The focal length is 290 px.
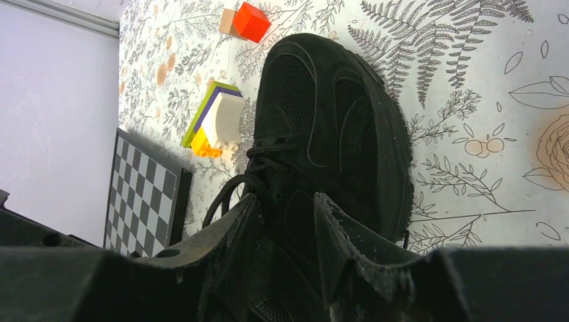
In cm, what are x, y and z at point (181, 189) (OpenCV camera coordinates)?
(-14.3, 3.4, 39.3)

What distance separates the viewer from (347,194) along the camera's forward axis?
0.165 meters

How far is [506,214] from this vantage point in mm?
157

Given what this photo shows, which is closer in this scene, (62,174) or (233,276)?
(233,276)

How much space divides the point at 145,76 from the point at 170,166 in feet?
0.826

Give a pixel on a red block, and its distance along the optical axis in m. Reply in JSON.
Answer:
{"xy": [251, 20], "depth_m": 0.293}

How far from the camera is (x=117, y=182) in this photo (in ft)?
1.891

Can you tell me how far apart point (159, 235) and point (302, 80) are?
1.146 ft

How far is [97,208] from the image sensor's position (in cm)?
69.1

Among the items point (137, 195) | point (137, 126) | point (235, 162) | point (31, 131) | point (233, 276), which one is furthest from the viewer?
point (31, 131)

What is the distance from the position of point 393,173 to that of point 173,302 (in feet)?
0.505

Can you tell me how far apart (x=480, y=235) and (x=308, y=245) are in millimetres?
100

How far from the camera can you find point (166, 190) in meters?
0.415

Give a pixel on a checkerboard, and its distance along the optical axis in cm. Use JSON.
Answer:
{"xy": [144, 194], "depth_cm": 47.2}

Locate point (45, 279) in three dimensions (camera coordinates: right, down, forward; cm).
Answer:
(-2.7, 1.3, 3.2)

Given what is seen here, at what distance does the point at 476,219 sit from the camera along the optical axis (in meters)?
0.167

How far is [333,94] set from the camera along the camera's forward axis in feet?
0.583

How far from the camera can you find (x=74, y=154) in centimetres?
67.3

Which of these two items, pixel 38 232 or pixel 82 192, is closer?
pixel 38 232
